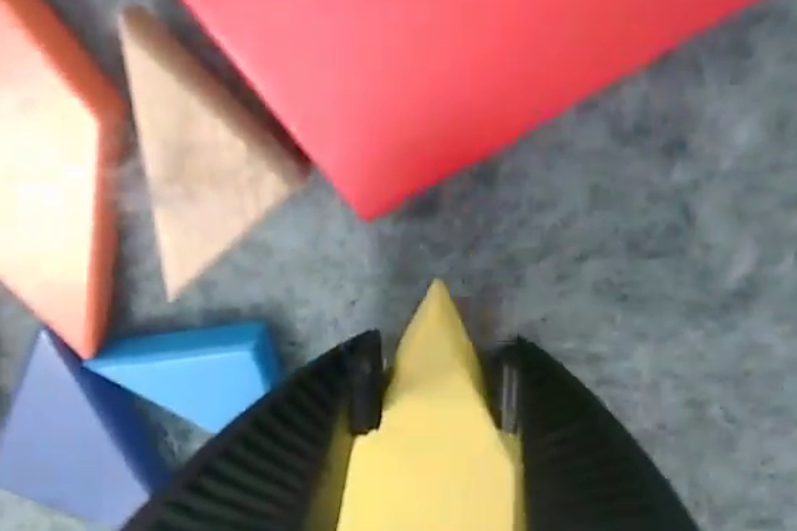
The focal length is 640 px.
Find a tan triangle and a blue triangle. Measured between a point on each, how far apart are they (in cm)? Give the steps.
Tan triangle: pixel (202, 166), depth ≈ 9.8 cm
Blue triangle: pixel (187, 365), depth ≈ 11.7 cm
Gap in the image plane ≈ 3.5 cm
Depth gap = 11.7 - 9.8 = 1.9 cm
Straight-line distance = sqrt(gap in the image plane^2 + depth gap^2) = sqrt(3.5^2 + 1.9^2) = 4.0 cm
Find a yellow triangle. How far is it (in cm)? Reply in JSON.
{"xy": [434, 480], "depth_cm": 12.6}
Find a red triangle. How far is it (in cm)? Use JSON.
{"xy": [441, 39], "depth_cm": 8.8}
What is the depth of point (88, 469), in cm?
13.0
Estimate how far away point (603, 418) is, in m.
0.100
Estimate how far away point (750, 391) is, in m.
0.124
